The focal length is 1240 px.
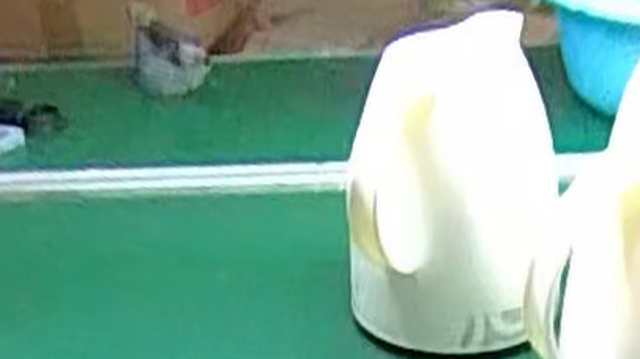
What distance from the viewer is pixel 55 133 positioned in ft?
3.829

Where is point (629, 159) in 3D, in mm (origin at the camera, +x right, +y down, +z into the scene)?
(238, -15, 964)

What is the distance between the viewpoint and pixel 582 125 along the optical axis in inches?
51.51

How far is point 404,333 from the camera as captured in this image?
85.4 cm

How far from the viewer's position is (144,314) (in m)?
0.925

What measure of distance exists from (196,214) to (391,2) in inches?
23.31

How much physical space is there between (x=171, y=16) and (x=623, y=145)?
0.489 m

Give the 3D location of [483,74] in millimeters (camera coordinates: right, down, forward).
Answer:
(116, -74, 890)

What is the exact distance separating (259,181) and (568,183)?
274 mm

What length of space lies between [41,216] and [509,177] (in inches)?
15.55

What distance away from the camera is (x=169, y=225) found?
38.16 inches

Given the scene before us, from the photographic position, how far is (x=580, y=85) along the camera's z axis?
122.5cm

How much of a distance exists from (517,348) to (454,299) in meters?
0.068

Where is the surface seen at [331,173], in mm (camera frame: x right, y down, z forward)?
(10, -4, 1036)

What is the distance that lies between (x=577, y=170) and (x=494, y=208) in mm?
104

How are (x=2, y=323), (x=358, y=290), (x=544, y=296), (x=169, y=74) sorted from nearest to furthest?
(x=544, y=296) → (x=358, y=290) → (x=2, y=323) → (x=169, y=74)

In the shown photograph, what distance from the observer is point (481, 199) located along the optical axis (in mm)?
1106

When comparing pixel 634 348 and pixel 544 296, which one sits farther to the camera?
pixel 634 348

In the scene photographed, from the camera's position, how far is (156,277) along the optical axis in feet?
3.087

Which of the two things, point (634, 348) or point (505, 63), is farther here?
point (505, 63)

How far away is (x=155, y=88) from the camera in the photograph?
1125 millimetres

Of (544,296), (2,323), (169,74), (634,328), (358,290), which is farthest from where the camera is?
(169,74)

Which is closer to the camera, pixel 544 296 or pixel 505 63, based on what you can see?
pixel 544 296
